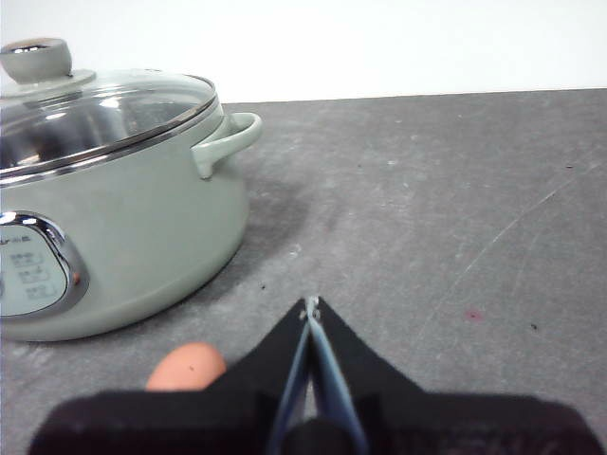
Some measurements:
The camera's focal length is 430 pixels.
In a list sorted by increasing x-coordinate, would an object exactly at the image centre come before or after the pot at (115, 217)? Answer: after
If the gripper closed right now aiming at the egg at (186, 368), on which side of the gripper, from the camera's view, would the egg at (186, 368) be left behind, right or left? Answer: left
If you stood behind the camera looking the way it points, which hand would be on the side of the egg at (186, 368): right or left? Answer: left
